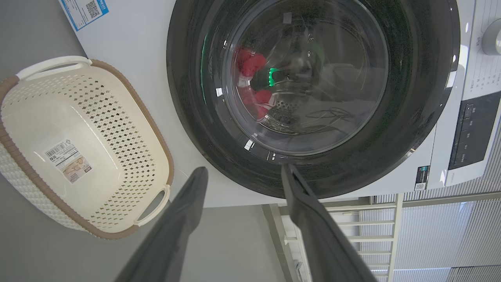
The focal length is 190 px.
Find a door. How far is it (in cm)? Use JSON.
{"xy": [411, 117], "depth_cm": 30.3}
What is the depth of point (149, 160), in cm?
45.2
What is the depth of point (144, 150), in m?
0.447
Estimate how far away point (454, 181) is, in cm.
37.1
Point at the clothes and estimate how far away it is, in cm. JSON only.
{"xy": [253, 64], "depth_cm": 43.8}
